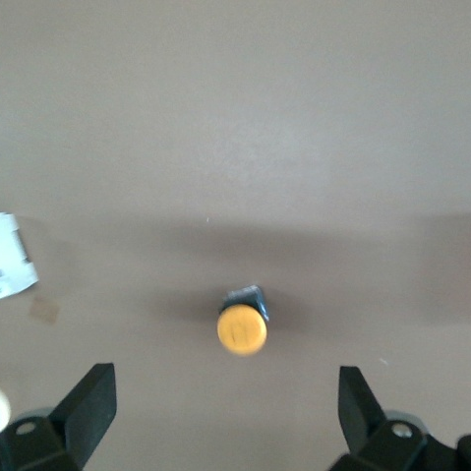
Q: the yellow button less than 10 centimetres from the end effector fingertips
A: Nope.
